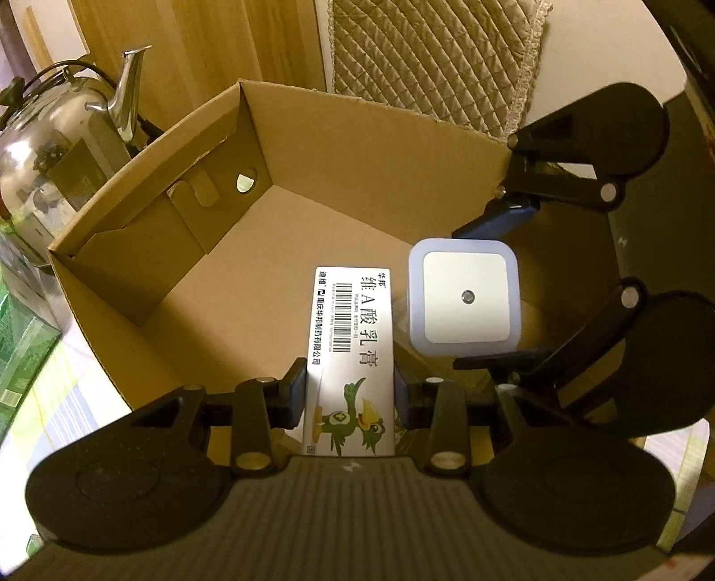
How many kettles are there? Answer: There is one kettle.
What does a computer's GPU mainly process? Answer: Graphics and parallel calculations
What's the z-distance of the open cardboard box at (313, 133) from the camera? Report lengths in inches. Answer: Approximately 9.8 inches
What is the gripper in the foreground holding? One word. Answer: Carton
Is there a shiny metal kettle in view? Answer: Yes, a shiny metal kettle is at the left.
